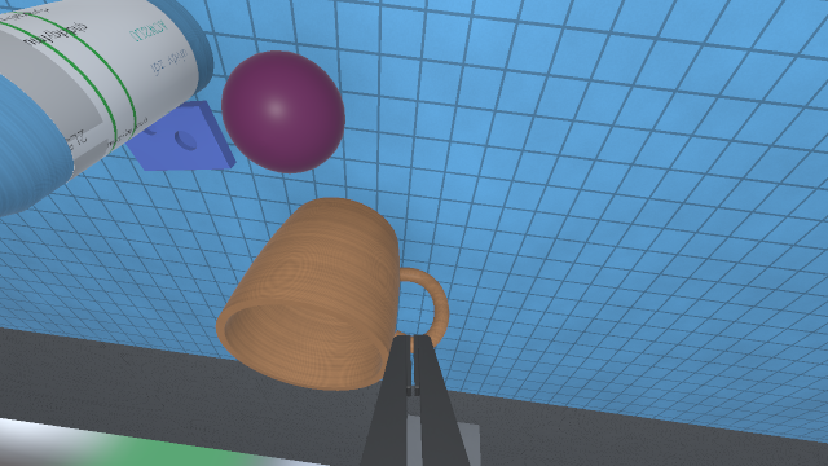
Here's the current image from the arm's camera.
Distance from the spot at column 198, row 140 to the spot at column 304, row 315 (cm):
13.5
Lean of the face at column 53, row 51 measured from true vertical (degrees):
0
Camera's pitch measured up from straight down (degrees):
43
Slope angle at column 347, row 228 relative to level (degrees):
84
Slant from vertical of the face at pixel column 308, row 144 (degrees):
51
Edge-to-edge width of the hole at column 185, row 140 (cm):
1.3
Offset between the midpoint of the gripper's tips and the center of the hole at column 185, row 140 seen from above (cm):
14.8
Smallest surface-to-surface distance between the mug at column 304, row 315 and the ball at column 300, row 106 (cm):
3.7
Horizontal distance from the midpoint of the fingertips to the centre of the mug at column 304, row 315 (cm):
8.8
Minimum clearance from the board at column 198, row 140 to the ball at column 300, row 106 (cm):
3.5
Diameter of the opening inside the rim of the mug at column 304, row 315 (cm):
8.9
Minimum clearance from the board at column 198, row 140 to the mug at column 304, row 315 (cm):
4.6
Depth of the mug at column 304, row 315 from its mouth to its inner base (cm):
8.6
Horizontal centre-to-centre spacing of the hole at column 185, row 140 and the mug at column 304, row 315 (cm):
11.7
